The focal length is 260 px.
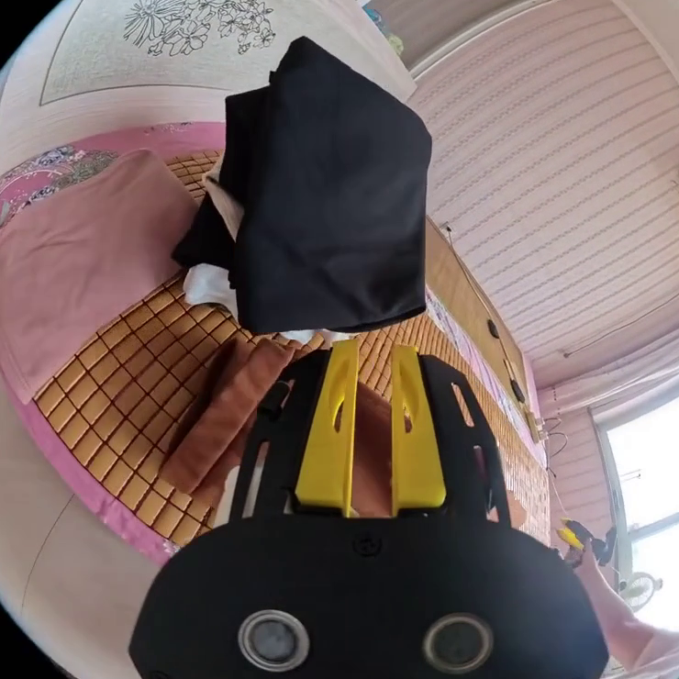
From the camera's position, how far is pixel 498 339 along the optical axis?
1372mm

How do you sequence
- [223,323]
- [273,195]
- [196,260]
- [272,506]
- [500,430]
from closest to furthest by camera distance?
[272,506], [273,195], [196,260], [223,323], [500,430]

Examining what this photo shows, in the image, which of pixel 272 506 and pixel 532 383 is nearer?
pixel 272 506

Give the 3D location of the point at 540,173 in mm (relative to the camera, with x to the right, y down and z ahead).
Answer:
(1253, -1097, 1120)

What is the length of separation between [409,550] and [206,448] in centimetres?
26.8

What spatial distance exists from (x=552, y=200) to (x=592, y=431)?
1843mm

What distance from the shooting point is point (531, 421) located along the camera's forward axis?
114.0 cm

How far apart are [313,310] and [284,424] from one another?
0.152m

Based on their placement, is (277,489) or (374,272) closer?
(277,489)

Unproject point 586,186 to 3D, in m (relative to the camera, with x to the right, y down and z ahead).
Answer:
(1.564, -1.032, 0.984)

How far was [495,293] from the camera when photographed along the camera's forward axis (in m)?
1.721

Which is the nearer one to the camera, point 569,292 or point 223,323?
point 223,323

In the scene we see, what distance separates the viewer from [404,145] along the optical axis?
24.4 cm

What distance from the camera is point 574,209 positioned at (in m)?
1.114

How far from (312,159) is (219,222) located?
106mm

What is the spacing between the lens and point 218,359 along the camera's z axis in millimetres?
323

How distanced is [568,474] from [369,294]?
7.295ft

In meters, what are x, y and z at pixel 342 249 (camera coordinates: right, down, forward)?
(0.001, -0.081, 0.225)

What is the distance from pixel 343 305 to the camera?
0.773 feet

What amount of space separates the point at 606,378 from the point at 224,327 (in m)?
2.581

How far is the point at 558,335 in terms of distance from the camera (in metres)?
1.636

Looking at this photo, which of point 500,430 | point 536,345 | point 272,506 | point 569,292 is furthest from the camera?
point 536,345

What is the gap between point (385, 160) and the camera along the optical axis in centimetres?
23.2
